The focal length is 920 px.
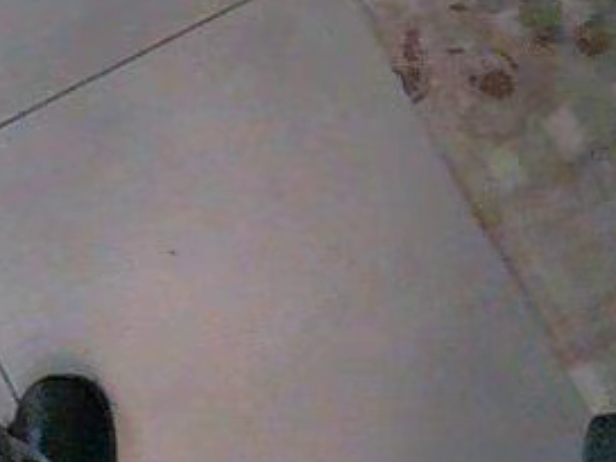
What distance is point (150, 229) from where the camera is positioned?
633mm

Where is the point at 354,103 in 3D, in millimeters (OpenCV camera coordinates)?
(31, -89, 662)

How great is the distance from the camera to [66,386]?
605 millimetres

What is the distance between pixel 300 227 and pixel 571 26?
0.243 meters

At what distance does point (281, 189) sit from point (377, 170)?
6.9cm

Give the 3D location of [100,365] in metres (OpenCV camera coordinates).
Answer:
(-0.144, 0.093, 0.621)

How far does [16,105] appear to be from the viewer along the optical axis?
2.053 ft

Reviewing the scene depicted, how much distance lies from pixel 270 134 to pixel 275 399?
18.6 cm

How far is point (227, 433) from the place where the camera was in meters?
0.630

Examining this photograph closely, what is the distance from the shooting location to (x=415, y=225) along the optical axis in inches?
26.07

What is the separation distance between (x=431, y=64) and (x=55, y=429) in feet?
1.195

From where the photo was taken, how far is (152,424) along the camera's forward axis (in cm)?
62.3

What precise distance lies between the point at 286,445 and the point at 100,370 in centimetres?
14.1

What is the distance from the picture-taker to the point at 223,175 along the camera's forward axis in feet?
2.111

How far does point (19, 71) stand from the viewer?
2.060 ft

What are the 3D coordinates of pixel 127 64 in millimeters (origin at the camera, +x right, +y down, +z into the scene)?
(-125, -114, 639)

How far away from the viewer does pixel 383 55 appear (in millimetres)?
668

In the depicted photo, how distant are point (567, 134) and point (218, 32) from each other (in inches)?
10.20
